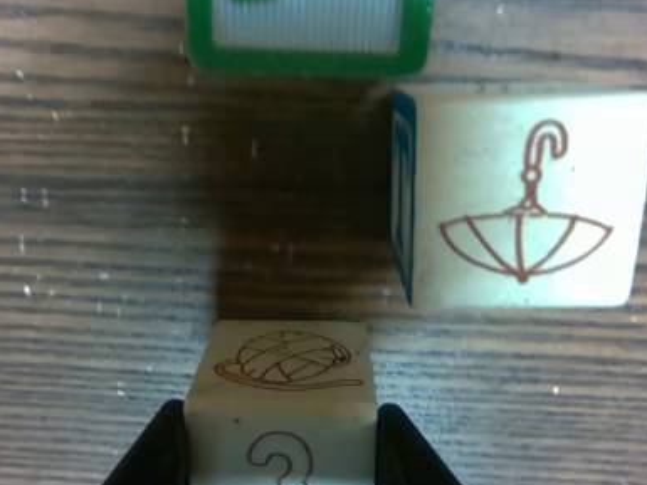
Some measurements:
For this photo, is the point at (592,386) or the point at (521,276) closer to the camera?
Closer: the point at (521,276)
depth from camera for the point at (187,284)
Maybe 0.109 metres.
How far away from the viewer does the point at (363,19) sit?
It's 0.065 metres away.
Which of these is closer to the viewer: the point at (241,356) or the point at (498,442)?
The point at (241,356), I think.
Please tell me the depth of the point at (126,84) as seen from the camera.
It's roughly 0.097 metres from the lens.
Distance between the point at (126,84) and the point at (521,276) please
It's about 0.074 metres.
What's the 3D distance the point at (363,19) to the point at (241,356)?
About 0.061 metres.
